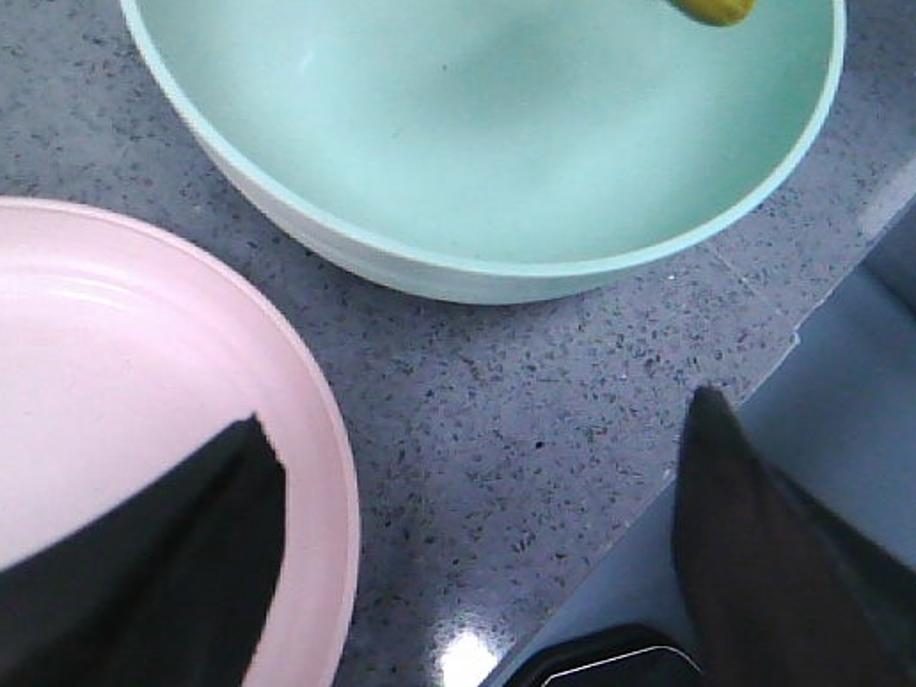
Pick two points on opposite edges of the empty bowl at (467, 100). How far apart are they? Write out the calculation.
Real span ~ 15.9 cm
Edge pixels: (173, 105), (831, 105)
Span in pixels = 831 - 173 = 658 px
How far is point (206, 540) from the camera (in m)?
0.09
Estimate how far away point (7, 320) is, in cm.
25.4
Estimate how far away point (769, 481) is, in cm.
9.5
